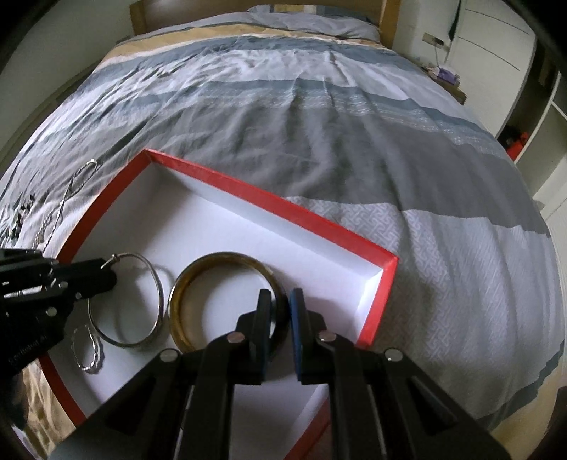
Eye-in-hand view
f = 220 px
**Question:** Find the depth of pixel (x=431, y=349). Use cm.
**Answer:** Estimated at 10.3 cm.

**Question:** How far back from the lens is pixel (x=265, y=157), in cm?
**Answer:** Depth: 18.1 cm.

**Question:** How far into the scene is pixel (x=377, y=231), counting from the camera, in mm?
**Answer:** It's 145 mm away.

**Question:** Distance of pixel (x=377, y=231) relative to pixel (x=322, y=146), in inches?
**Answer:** Just about 3.9 in.

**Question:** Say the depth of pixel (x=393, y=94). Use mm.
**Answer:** The camera is 291 mm from pixel (x=393, y=94).

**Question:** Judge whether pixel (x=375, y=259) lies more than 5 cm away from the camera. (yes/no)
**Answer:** yes

